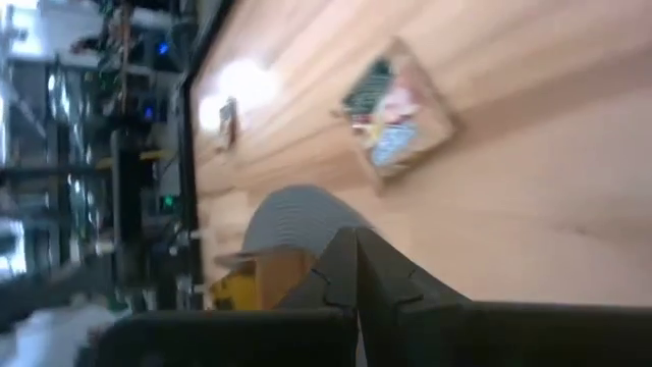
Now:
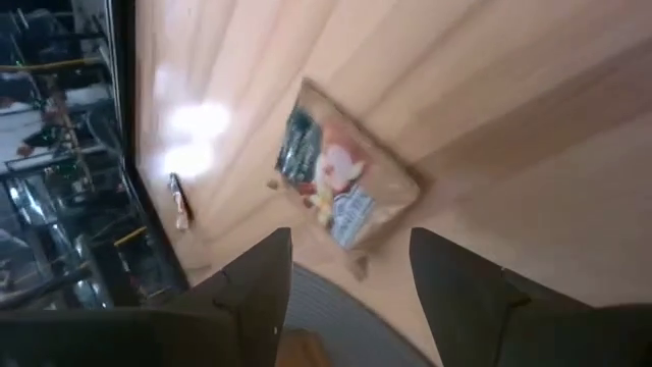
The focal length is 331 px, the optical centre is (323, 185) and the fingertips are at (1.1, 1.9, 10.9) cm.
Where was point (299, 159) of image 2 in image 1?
[366, 96]
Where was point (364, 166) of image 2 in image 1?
[419, 107]
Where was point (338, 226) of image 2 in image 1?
[379, 150]
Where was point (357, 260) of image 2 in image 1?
[383, 178]
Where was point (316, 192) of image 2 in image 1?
[371, 122]
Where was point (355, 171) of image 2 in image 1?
[411, 110]
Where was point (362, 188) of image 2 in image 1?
[412, 122]
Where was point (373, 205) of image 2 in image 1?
[415, 136]
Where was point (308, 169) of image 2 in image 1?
[372, 104]
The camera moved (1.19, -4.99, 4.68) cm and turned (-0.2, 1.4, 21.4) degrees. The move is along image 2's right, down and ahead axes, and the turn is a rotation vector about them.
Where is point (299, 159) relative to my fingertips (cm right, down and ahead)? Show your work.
Same point in image 1: (366, 96)
Lens distortion: small
Corrected for the turn = (366, 96) rotated by (0.2, -1.4, -21.4) degrees = (322, 87)
Shift in y = 87 - 159 = -72 px
Pixels from centre = 87 - 185 = -98 px
Depth = (focal length * move down - pixels from centre * move ahead) / shift = (331 * (-4.99) - (-98) * 4.68) / (-72) = (-1651.69 - (-458.64)) / (-72) = -1193.05 / (-72) = 16.6 cm
Right of the camera = (x - centre x) * depth / focal length = (299 - 323) * 16.6 / 331 = -1.2 cm
Down from the camera = (y - centre y) * depth / focal length = (159 - 185) * 16.6 / 331 = -1.3 cm
Offset = (right, down, depth) - fingertips = (-1.2, -1.3, 16.6) - (1.1, 1.9, 10.9) = (-2.3, -3.2, 5.7) cm
If I closed now, would that point be between the fingertips? no
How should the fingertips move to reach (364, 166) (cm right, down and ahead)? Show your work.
Same point in image 1: (419, 107)
Lens distortion: small
Corrected for the turn = (419, 107) rotated by (0.2, -1.4, -21.4) degrees = (376, 78)
Shift in y = 78 - 166 = -88 px
Pixels from centre = 78 - 185 = -107 px
Depth = (focal length * move down - pixels from centre * move ahead) / shift = (331 * (-4.99) - (-107) * 4.68) / (-88) = (-1651.69 - (-500.76)) / (-88) = -1150.93 / (-88) = 13.1 cm
Right of the camera = (x - centre x) * depth / focal length = (364 - 323) * 13.1 / 331 = 1.6 cm
Down from the camera = (y - centre y) * depth / focal length = (166 - 185) * 13.1 / 331 = -0.8 cm
Offset = (right, down, depth) - fingertips = (1.6, -0.8, 13.1) - (1.1, 1.9, 10.9) = (0.5, -2.7, 2.2) cm
If I closed now, would that point be between the fingertips? no
